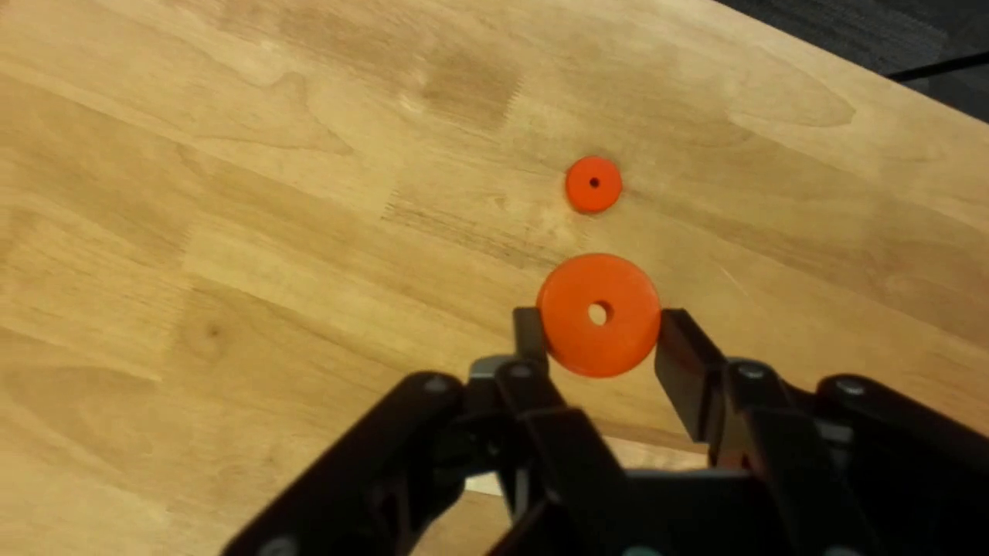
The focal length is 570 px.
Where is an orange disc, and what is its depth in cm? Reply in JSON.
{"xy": [599, 350], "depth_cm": 15.8}
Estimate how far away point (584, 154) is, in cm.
38.5
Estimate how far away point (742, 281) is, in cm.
39.8
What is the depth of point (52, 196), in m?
0.362
